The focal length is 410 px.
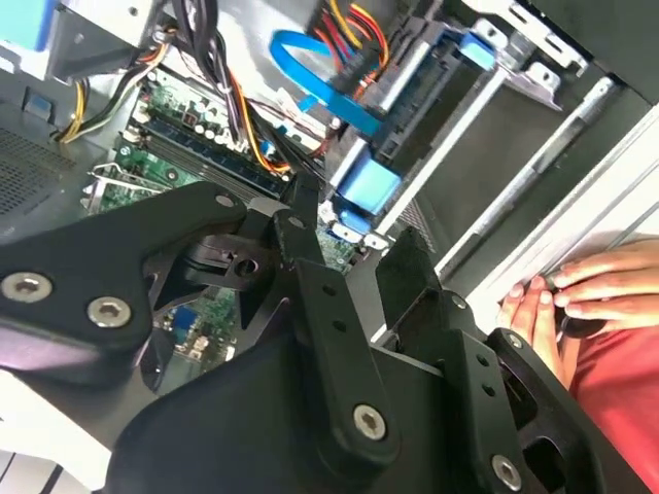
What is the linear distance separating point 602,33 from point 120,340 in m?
0.22

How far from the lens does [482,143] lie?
305mm

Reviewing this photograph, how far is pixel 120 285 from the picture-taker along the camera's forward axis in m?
0.07

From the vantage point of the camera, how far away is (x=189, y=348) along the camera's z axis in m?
0.45

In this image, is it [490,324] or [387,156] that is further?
[490,324]

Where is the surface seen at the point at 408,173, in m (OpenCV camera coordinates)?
(0.045, -0.040, 0.228)

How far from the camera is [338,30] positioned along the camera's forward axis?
7.24 inches

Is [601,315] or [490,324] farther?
[490,324]

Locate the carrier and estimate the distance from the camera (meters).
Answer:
(366, 189), 0.228 meters

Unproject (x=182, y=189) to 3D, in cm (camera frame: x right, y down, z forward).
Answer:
(-3.6, -1.4, 10.0)

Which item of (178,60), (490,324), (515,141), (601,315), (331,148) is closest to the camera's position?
(515,141)

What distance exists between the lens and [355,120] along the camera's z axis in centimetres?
17.7

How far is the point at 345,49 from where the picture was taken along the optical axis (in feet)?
0.60

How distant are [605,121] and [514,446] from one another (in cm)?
18.3

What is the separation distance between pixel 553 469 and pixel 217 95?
1.090 ft

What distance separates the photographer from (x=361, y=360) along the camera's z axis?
0.239 ft

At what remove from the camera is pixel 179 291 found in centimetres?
9.8

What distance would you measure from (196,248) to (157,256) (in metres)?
0.02
